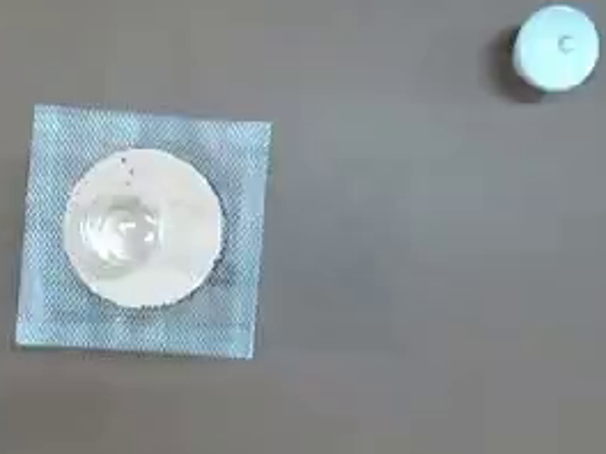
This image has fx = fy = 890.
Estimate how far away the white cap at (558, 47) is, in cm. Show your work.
True size ~ 5.3 cm
Opposite edges: (526, 80), (589, 17)
Apparent size = sqrt((589 - 526)**2 + (80 - 17)**2) = 89 px
Distance = focal length * true size / apparent size = 890 * 5.3 / 89 = 53.0 cm
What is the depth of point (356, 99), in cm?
58.8
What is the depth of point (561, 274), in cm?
59.5
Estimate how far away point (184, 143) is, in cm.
46.6
